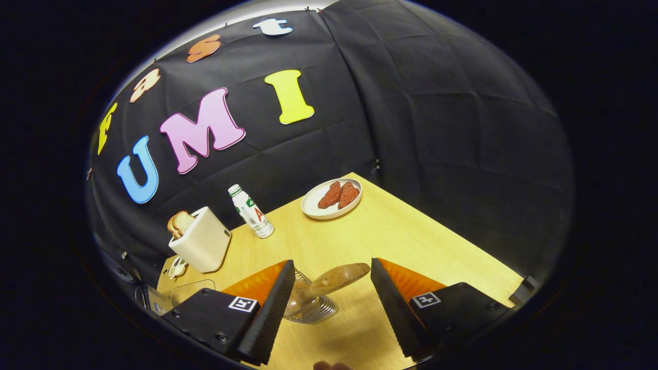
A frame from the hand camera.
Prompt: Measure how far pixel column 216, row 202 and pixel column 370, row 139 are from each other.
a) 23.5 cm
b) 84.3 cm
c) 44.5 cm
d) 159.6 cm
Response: b)

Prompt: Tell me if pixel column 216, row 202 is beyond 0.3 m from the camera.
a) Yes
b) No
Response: a)

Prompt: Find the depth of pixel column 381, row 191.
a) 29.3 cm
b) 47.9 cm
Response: b)

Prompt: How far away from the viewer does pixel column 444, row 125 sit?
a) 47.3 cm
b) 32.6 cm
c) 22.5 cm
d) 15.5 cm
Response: a)

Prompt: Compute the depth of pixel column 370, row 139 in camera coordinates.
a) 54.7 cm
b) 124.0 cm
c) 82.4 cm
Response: c)

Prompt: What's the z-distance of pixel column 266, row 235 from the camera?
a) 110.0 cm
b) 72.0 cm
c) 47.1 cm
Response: c)

